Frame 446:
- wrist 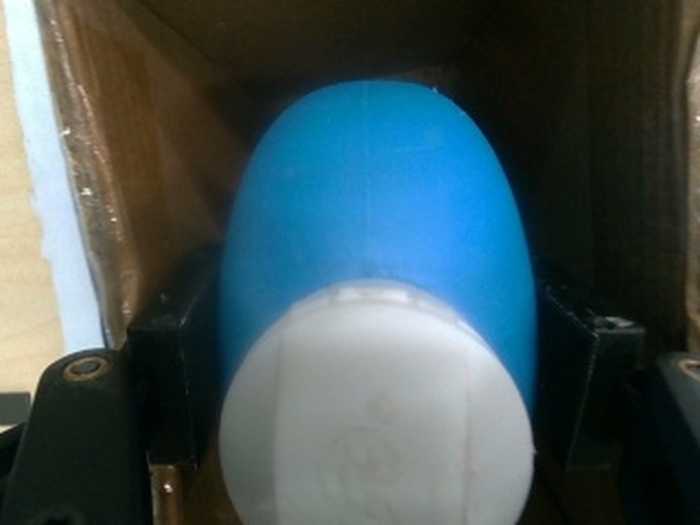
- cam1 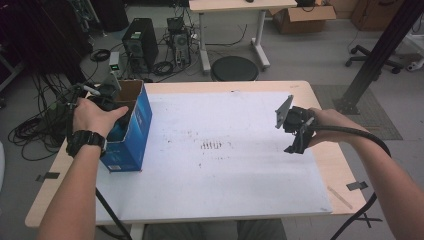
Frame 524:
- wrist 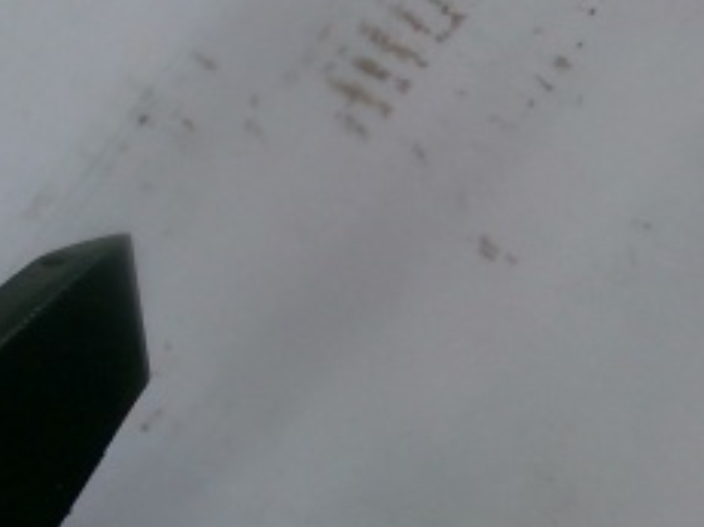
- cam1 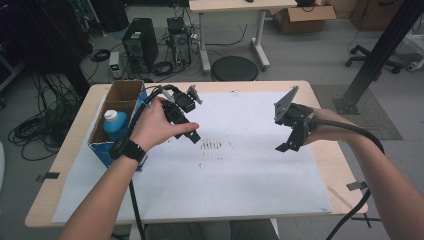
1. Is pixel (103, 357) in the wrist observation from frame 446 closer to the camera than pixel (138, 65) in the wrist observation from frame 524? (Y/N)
Y
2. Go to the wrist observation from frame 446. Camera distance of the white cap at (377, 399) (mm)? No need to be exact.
about 59 mm
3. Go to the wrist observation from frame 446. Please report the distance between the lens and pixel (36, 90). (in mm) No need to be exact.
about 244 mm
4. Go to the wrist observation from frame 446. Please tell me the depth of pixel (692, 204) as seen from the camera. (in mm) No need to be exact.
about 77 mm
